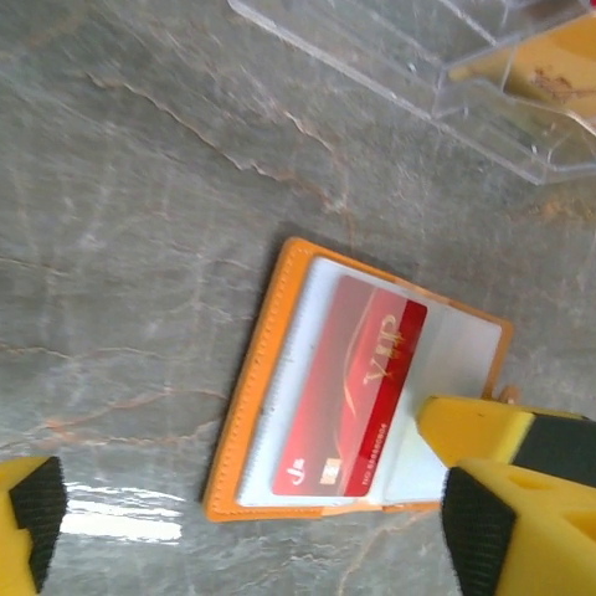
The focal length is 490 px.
Which way does the tray located at (452, 75) travel if it's shoved inward, toward the photo's middle, right or left?
left
Relative to the tray located at (452, 75), is steering to the right a move away from or toward it?
toward
